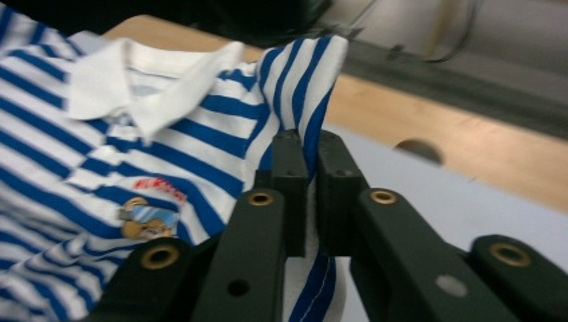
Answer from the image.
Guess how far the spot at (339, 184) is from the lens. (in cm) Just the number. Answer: 7.7
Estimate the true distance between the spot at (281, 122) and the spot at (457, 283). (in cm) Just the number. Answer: 10.1
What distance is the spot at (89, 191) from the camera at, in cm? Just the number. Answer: 16.5
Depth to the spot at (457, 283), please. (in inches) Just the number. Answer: 1.9
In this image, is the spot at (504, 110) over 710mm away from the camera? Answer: Yes
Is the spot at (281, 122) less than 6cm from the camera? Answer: No
